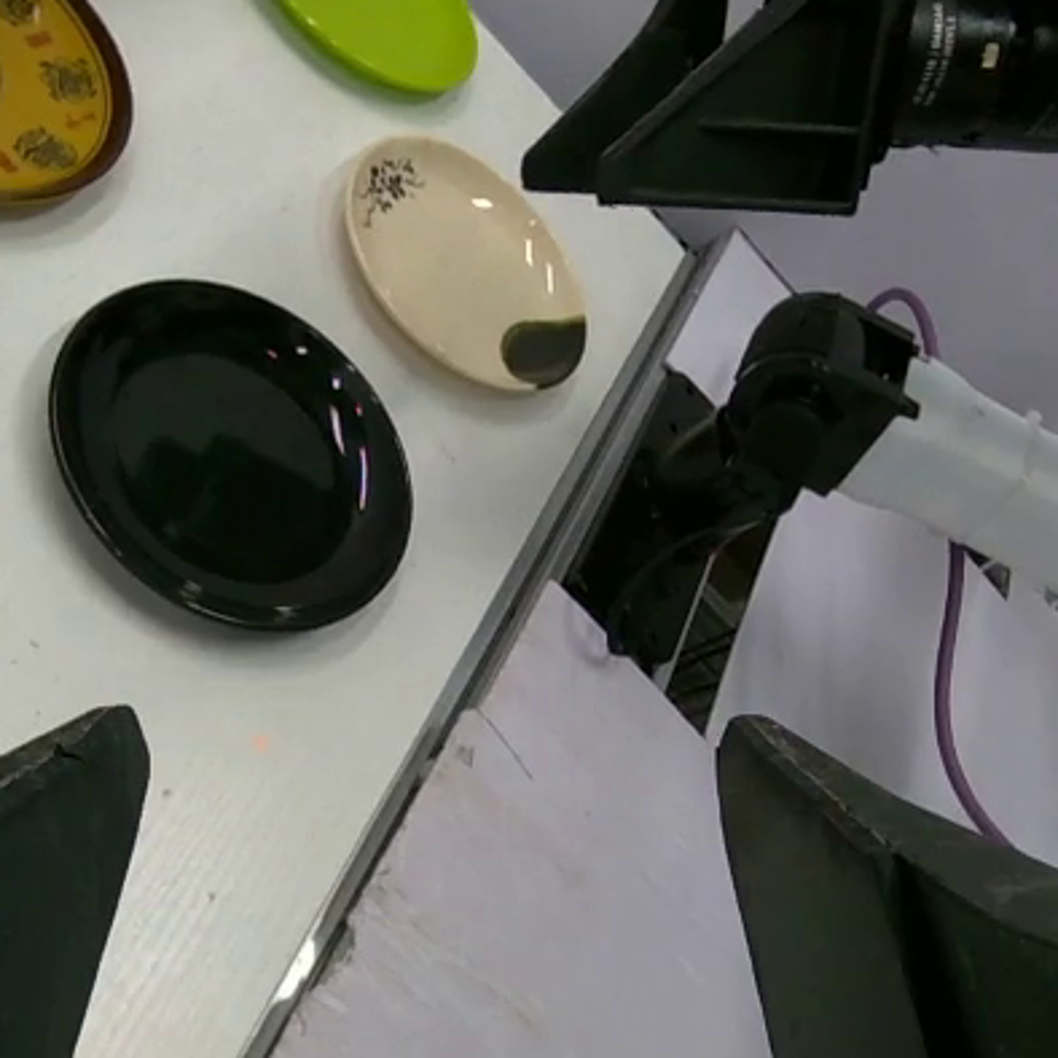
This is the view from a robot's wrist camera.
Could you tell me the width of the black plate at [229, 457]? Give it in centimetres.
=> 14.8 centimeters
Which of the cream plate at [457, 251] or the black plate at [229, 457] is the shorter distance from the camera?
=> the black plate
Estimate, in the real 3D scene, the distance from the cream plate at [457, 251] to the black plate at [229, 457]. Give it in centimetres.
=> 21.2 centimeters
